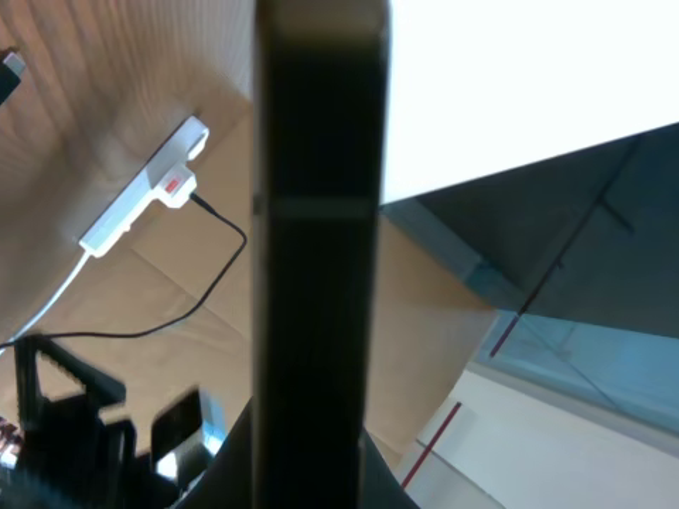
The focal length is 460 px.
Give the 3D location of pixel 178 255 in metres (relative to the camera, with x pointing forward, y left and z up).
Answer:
(0.983, 0.353, -0.002)

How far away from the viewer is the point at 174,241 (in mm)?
982

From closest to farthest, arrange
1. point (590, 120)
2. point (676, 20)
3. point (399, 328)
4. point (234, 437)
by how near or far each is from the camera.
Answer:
1. point (234, 437)
2. point (676, 20)
3. point (590, 120)
4. point (399, 328)

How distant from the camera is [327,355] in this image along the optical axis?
0.053m

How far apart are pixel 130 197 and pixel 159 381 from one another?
21.70 inches

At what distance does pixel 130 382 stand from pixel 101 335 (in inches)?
4.61

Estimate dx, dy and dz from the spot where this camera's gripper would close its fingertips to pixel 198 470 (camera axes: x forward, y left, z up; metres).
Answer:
(0.177, 0.077, -0.097)

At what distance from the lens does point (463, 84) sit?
57.3 cm

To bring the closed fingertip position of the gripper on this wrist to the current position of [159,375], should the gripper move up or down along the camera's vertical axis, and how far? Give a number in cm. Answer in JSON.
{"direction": "down", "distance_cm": 22.4}

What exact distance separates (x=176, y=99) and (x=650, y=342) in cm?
285.8

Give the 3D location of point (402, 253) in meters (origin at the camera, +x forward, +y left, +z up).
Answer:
(1.105, -0.145, 0.002)

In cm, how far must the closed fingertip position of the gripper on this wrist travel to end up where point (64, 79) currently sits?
23.5

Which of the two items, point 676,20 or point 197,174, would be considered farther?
point 197,174

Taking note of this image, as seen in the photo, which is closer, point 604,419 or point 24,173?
point 24,173

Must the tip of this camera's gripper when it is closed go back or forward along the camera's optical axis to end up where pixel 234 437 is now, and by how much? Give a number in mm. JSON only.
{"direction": "back", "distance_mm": 22}

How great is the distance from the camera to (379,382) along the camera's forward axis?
1075 mm

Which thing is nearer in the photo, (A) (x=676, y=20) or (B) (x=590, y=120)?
(A) (x=676, y=20)

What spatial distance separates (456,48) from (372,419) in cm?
82.2

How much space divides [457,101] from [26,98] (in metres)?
0.512

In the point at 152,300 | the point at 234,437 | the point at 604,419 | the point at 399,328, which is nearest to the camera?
the point at 234,437

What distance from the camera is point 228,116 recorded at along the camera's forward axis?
0.857 m

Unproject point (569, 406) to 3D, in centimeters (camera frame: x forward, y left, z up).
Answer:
(260.5, -124.9, -83.2)

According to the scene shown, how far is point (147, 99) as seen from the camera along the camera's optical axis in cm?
37.5

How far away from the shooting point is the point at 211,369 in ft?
3.195

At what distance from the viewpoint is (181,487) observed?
0.269 m

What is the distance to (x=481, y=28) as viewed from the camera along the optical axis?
478mm

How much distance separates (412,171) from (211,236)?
1.491 feet
